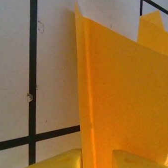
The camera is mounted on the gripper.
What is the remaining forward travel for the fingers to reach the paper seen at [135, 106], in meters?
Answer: 0.006 meters.
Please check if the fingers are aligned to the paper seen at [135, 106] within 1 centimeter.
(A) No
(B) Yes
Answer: A
